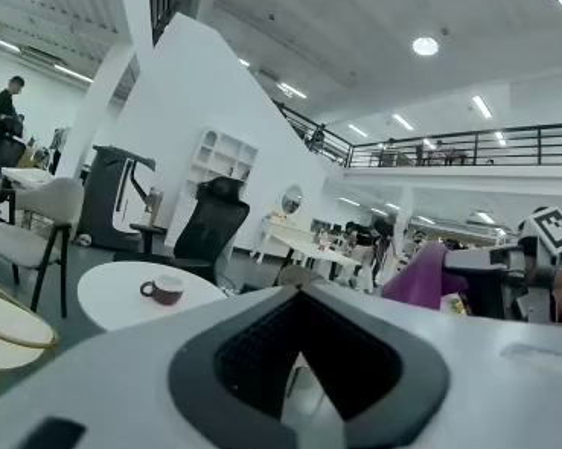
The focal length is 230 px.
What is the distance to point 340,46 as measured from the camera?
474.8 centimetres

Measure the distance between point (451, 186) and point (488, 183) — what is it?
0.773m

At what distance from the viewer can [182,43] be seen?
298.9 cm

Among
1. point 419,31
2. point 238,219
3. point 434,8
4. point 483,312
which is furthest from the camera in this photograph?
point 419,31

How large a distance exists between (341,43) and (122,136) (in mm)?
5493

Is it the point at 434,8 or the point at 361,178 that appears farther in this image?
the point at 361,178

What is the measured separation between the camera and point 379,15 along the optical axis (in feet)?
11.380

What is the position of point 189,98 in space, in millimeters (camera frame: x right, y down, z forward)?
(-1559, -2021, 3311)

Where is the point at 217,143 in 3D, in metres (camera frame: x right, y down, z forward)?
(-1.098, -1.327, 3.658)

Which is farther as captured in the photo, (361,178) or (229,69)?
(361,178)

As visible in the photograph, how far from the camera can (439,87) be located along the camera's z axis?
4268 millimetres

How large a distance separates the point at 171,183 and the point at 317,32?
5.110 m

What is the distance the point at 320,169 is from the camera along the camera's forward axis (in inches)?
195.87

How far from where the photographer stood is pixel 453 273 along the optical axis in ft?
0.767

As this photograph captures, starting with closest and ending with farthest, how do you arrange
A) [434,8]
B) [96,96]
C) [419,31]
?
[96,96] < [434,8] < [419,31]

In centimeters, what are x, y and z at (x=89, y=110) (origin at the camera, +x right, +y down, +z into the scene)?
(-236.5, -123.9, 213.6)

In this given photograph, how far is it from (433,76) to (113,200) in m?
6.830

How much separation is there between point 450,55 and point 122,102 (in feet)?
24.124

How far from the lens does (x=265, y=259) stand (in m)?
4.562

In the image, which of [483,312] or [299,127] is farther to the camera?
[299,127]

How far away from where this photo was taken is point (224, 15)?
4560 millimetres

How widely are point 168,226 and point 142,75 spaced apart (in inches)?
97.63

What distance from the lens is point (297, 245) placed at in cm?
233.0
